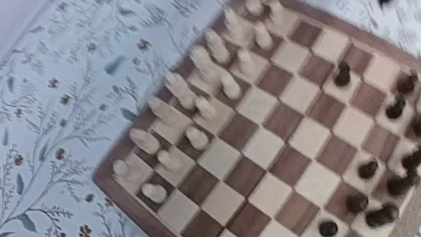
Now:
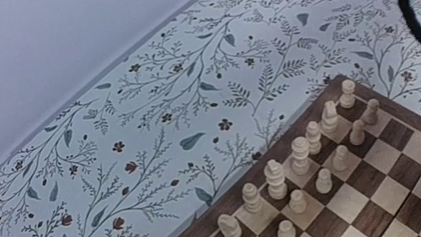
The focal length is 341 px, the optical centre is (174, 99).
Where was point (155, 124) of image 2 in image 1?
[81, 55]
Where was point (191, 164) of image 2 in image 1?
[115, 87]
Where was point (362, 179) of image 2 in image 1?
[270, 81]
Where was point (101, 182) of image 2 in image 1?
[42, 119]
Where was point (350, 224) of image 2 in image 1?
[260, 126]
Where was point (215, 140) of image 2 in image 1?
[135, 61]
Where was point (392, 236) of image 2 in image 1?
[304, 134]
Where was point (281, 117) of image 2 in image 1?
[195, 30]
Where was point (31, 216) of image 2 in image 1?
out of view
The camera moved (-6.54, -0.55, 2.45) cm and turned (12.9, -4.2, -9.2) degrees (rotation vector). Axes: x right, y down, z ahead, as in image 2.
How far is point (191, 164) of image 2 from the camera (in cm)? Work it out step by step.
In image 1: (115, 87)
Lens distortion: small
With the camera's turn undone = (115, 87) rotated by (-12.9, 4.2, 9.2) degrees = (136, 157)
Disparity in x = 136 − 191 = -55 px
Pixels from centre = 136 − 174 = -38 px
Depth = (focal length × move right − pixels from centre × move ahead) / disparity = (341 × (-6.54) − (-38) × 2.45) / (-55) = (-2230.14 − (-93.1)) / (-55) = -2137.04 / (-55) = 38.9 cm
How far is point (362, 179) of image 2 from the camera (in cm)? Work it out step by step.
In image 1: (270, 81)
Lens distortion: too large to triangulate
Depth by eye ≈ 28.1 cm
